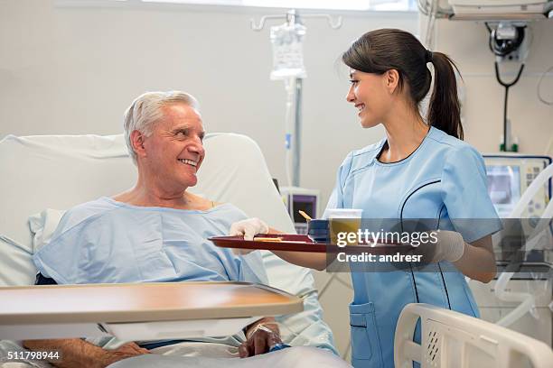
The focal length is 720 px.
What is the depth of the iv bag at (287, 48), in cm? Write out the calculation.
Edge pixels: (286, 23), (286, 78)
True span ≈ 23.4 cm
Span in pixels = 78 − 23 = 55 px
Distance from the camera = focal length × true span ÷ span in pixels = 720 × 23.4 ÷ 55 = 306.3 cm
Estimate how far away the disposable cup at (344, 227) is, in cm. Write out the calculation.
Edge pixels: (344, 208), (344, 245)
True span ≈ 8.1 cm
Span in pixels = 245 − 208 = 37 px
Distance from the camera = focal length × true span ÷ span in pixels = 720 × 8.1 ÷ 37 = 157.6 cm
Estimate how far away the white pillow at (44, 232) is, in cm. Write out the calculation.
Edge pixels: (57, 209), (33, 252)
True span ≈ 15.2 cm
Span in pixels = √((57 − 33)² + (252 − 209)²) = 49 px
Distance from the camera = focal length × true span ÷ span in pixels = 720 × 15.2 ÷ 49 = 223.3 cm
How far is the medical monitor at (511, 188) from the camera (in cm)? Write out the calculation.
Edge pixels: (487, 184), (552, 184)
True span ≈ 28.1 cm
Span in pixels = 552 − 487 = 65 px
Distance from the camera = focal length × true span ÷ span in pixels = 720 × 28.1 ÷ 65 = 311.3 cm
